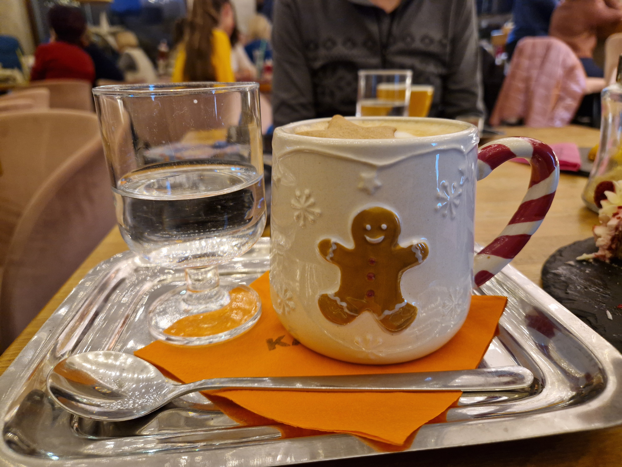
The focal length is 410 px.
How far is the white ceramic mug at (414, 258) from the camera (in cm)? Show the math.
Opposite edges: (271, 195), (554, 195)
True span ≈ 12.4 cm
Span in the image = 554 - 271 = 283 px
Distance = focal length × true span / span in the image = 410 × 12.4 / 283 = 18.0 cm
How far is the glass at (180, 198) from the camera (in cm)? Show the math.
Opposite edges: (175, 84), (194, 345)
True span ≈ 11.8 cm
Span in the image = √((194 - 175)² + (345 - 84)²) = 262 px
Distance = focal length × true span / span in the image = 410 × 11.8 / 262 = 18.5 cm
